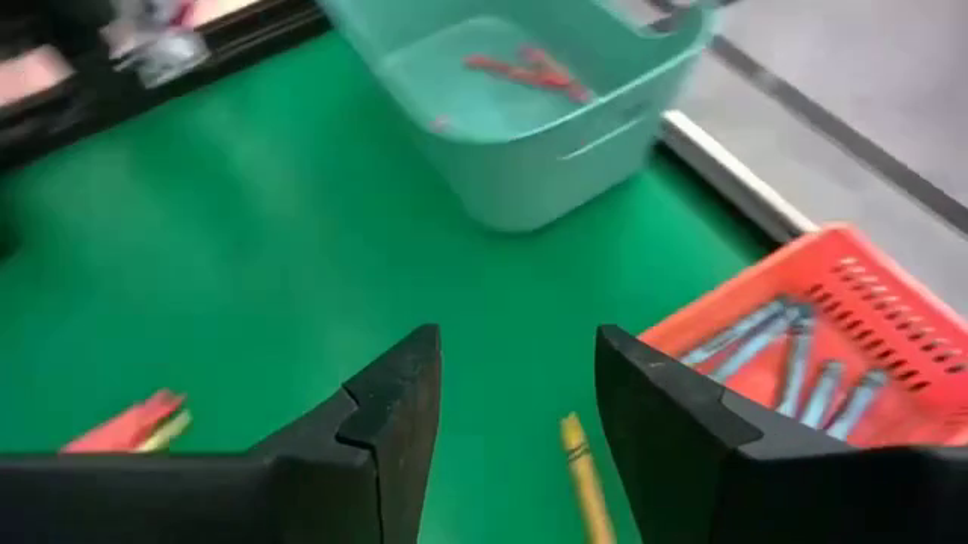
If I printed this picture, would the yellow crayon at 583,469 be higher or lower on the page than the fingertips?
In the picture, the yellow crayon at 583,469 appears lower than the fingertips.
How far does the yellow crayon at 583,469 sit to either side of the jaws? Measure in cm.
Estimate: 4.6 centimetres right.
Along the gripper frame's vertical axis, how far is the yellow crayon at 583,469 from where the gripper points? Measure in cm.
You'd move 14.1 centimetres down.
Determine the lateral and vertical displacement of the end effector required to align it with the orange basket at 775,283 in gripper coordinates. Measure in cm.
Shift 16.1 centimetres right and 5.2 centimetres down.
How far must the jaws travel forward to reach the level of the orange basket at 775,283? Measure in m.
Roughly 0.168 metres.
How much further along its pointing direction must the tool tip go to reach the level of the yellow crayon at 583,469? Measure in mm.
116 millimetres forward.
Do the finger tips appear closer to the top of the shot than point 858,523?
Yes.
